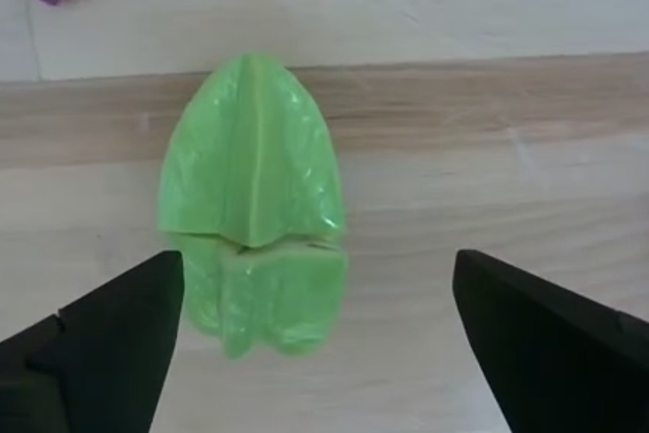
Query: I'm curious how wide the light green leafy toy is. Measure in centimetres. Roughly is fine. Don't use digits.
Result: four centimetres
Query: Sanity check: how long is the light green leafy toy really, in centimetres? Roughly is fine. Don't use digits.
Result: seven centimetres
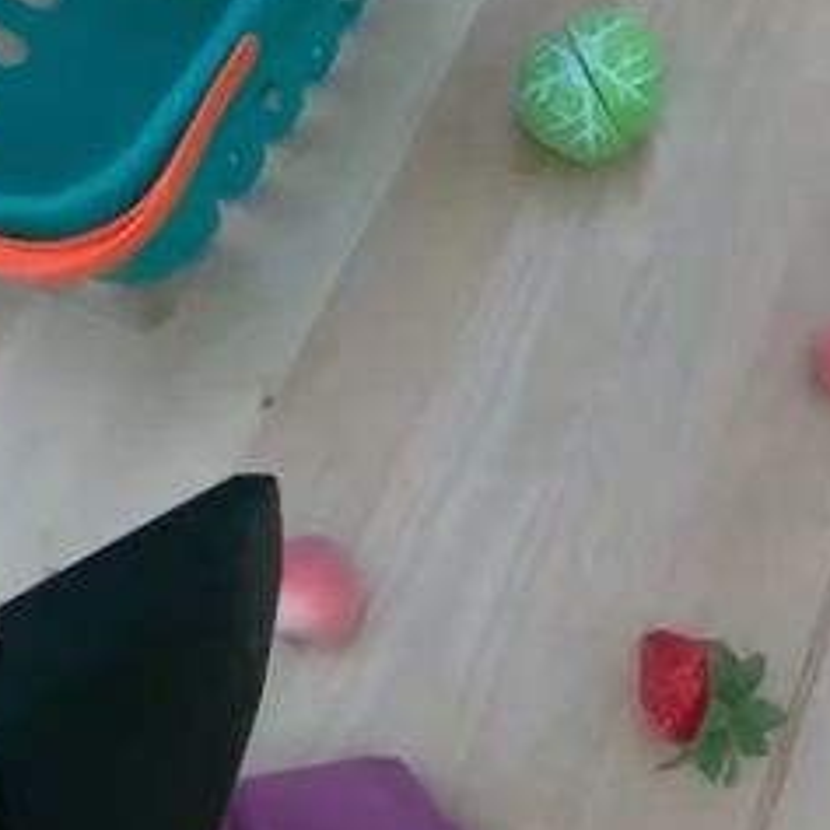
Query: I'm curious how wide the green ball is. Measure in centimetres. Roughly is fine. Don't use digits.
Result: five centimetres
